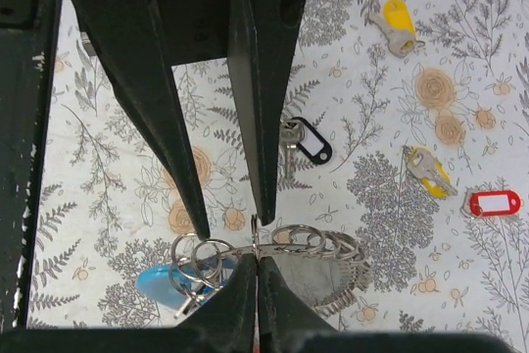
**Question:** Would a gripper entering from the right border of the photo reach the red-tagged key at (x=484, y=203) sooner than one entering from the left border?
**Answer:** Yes.

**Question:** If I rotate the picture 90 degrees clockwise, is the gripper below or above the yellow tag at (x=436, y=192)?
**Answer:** Above.

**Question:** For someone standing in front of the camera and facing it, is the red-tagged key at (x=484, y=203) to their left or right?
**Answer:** Left.

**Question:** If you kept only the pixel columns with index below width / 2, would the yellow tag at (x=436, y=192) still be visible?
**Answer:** No.

